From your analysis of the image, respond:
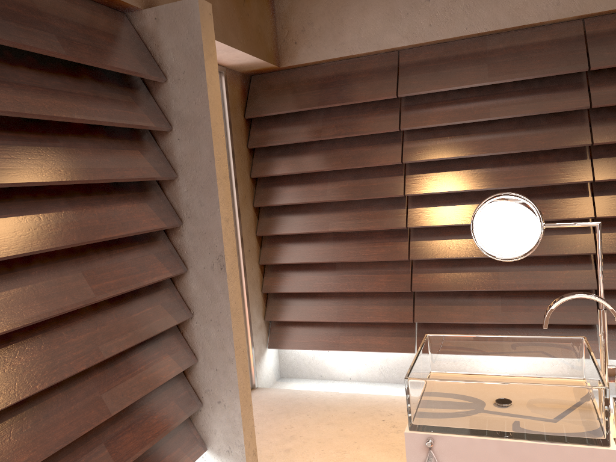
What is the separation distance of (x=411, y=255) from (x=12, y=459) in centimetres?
227

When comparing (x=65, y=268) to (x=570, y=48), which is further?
(x=570, y=48)

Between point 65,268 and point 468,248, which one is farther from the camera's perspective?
point 468,248

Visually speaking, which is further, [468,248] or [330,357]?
[330,357]

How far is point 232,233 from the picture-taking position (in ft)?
7.11

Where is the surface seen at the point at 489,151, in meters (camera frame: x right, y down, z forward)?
(0.99, -0.43, 2.92)

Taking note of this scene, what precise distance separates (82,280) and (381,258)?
1905 mm

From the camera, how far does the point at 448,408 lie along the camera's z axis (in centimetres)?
118

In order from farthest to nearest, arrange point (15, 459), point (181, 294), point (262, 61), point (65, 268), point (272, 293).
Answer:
1. point (272, 293)
2. point (262, 61)
3. point (181, 294)
4. point (65, 268)
5. point (15, 459)

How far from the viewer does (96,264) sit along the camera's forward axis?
1766 mm

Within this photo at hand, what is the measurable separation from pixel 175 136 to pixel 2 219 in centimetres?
81

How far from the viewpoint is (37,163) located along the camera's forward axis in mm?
1532

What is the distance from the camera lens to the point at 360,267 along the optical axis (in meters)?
3.33

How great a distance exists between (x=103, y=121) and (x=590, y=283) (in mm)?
2503

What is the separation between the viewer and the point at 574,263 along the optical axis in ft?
9.50

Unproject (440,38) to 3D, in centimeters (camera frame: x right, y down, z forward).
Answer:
(74, -109, 301)

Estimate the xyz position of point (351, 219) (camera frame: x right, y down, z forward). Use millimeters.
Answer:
(267, -72, 3267)

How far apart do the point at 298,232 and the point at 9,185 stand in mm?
2080

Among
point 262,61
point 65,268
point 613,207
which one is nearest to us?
point 65,268

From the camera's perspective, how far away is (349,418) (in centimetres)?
284

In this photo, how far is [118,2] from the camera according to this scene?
1994mm

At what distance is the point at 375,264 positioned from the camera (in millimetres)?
3299

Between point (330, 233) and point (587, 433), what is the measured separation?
7.79ft
